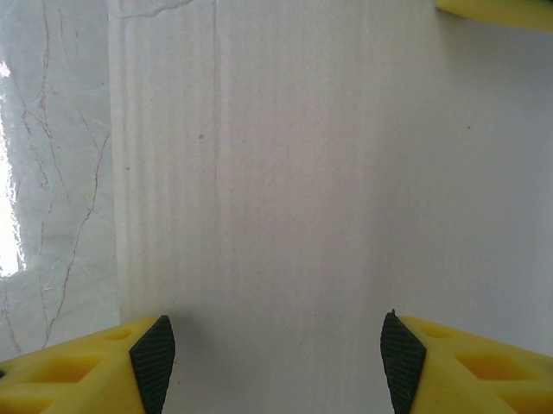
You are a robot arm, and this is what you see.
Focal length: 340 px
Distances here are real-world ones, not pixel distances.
What is the Euclidean distance between pixel 342,34 and pixel 212,266? No need to be exact. Write numbers in words.
=> ten centimetres
What is the Euclidean distance between pixel 325,132 and pixel 408,86? No need to be exact. Write numbers in words.
=> four centimetres
What is the Euclidean distance between pixel 282,307 and pixel 295,191? No need to be exact. Write numbers in words.
=> five centimetres
Please tell me the depth of pixel 212,266 as seen from the camera. No need to be exact. Write numbers in words.
=> thirteen centimetres
i need the depth for pixel 342,34
No need to be exact. Write numbers in words.
=> thirteen centimetres
